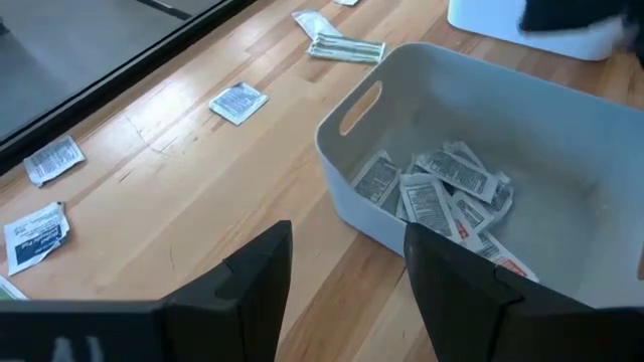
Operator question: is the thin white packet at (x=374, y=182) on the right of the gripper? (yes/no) yes
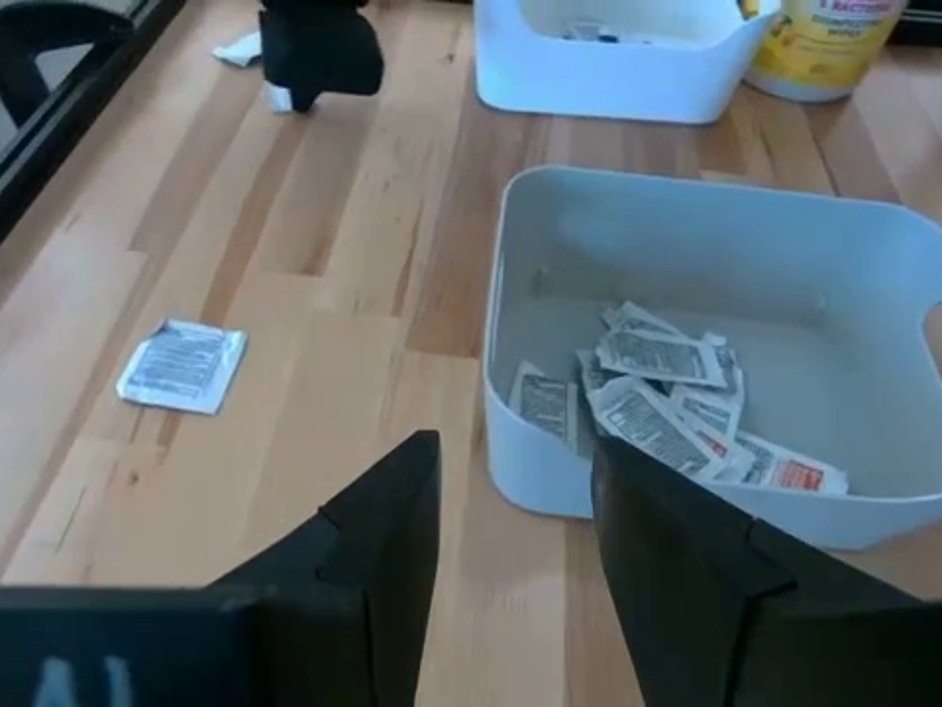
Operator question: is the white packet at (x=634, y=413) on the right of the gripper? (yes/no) yes
